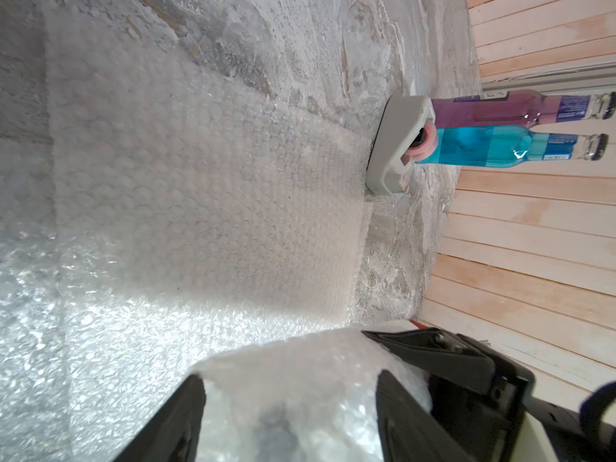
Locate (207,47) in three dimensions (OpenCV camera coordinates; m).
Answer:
(-0.065, -0.110, 0.163)

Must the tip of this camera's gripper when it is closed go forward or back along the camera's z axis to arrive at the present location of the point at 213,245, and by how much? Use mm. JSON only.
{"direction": "forward", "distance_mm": 99}

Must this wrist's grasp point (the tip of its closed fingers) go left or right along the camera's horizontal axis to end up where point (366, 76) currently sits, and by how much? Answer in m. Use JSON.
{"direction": "right", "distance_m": 0.073}

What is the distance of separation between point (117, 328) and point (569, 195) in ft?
2.95

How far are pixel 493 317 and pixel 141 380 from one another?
0.83 meters

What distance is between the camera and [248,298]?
0.23m

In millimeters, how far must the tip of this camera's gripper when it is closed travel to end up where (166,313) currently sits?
123

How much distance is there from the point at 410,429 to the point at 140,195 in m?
0.17

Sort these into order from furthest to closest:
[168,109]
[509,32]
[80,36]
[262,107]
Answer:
[509,32] → [262,107] → [168,109] → [80,36]

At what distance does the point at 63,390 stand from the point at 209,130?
0.560 ft

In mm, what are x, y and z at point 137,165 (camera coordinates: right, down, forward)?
(-100, -36, 145)

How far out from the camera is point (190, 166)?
169 mm

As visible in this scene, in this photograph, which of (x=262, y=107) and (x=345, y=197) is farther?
(x=345, y=197)

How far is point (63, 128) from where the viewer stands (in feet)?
0.39

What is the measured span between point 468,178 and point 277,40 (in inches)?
29.19

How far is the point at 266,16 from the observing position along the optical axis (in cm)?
19.1

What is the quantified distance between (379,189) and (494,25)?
1.606 feet

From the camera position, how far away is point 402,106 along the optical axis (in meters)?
0.34

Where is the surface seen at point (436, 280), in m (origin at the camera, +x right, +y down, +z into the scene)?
(0.377, 0.140, 0.801)

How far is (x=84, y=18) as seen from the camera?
117 millimetres

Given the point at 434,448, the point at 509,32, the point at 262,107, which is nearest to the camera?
the point at 434,448

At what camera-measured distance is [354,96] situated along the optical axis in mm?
295

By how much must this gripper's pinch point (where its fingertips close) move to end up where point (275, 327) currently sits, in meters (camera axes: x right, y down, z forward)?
(-0.028, 0.042, 0.173)

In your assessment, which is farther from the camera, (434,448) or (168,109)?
(168,109)

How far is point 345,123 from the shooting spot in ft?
0.96

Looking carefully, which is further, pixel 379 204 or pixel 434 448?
pixel 379 204

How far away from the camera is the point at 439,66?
1.510 ft
